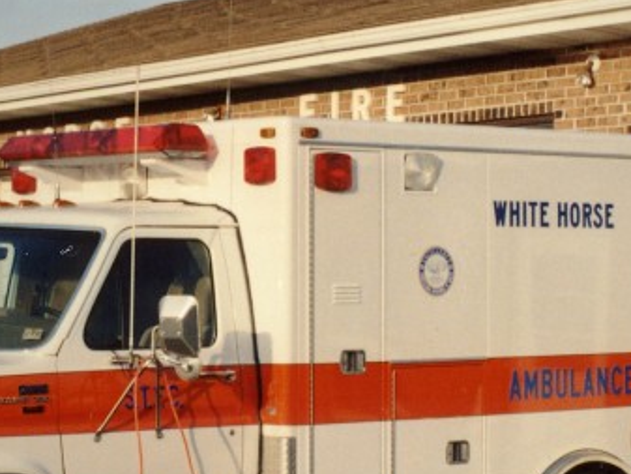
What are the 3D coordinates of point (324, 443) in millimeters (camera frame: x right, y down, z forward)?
(46, 1017, 9045)

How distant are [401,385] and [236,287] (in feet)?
3.33

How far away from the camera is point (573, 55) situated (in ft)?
46.4

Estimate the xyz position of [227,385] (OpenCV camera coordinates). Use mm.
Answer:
(-428, 719, 8897)

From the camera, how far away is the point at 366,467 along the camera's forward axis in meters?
9.19

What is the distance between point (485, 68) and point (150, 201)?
5790mm

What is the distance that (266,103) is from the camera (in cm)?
1647

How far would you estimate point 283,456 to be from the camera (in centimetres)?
890

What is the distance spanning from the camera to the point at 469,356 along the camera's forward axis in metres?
9.63

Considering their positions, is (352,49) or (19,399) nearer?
(19,399)

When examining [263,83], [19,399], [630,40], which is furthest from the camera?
[263,83]

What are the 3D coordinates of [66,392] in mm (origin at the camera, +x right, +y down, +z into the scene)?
(-1139, 711, 8351)

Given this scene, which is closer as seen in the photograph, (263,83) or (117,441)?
(117,441)

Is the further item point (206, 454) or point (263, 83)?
point (263, 83)

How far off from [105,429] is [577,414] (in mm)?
2898

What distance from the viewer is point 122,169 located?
31.7ft

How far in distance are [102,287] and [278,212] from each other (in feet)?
3.21

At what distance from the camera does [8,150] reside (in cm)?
1009

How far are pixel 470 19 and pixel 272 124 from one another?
5.23 metres

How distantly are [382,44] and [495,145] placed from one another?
5053 mm

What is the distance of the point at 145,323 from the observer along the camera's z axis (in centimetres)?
874

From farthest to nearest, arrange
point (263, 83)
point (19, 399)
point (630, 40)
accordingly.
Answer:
point (263, 83)
point (630, 40)
point (19, 399)

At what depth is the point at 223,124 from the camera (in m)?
9.30
